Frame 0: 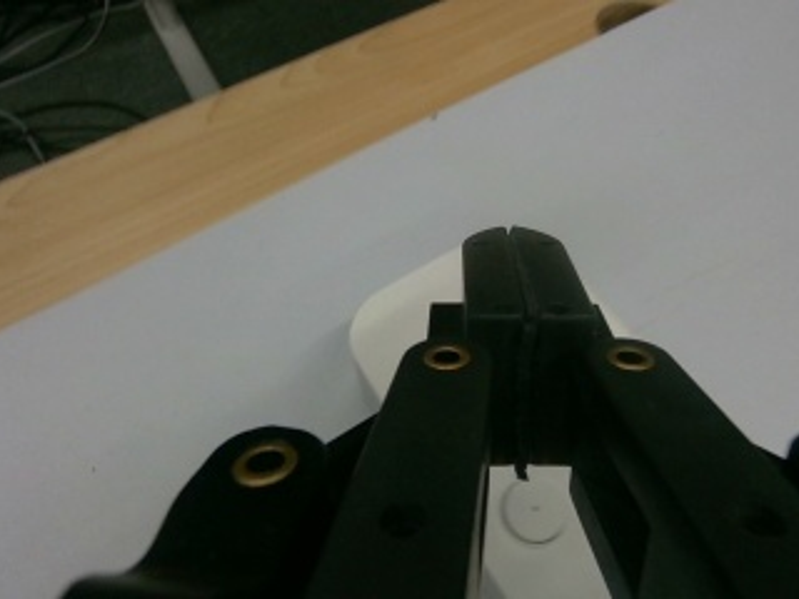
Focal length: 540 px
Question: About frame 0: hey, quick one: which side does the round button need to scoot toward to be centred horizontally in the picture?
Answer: left

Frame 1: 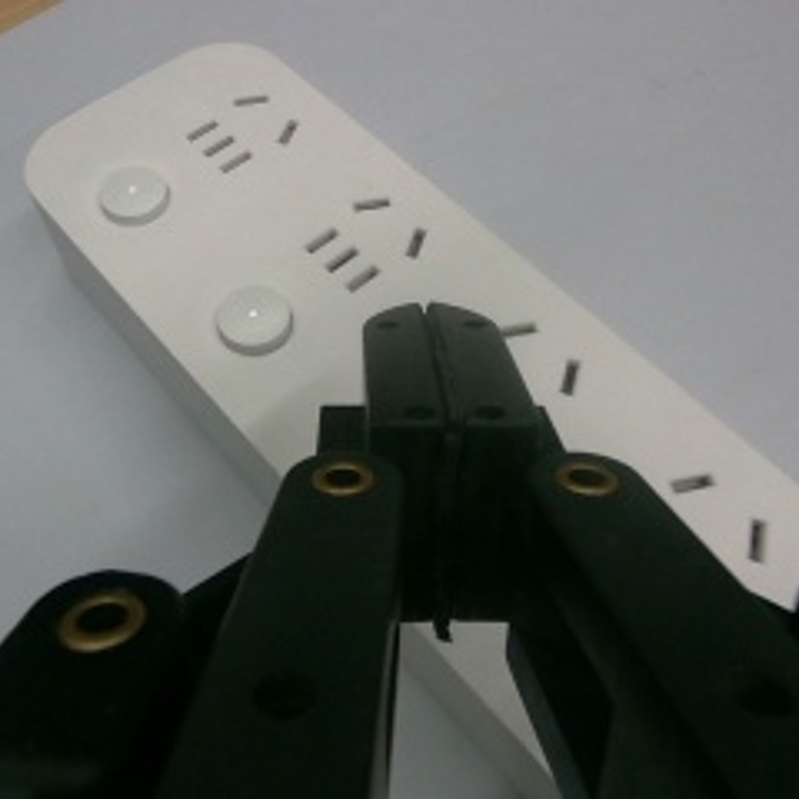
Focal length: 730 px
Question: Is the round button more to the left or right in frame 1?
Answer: left

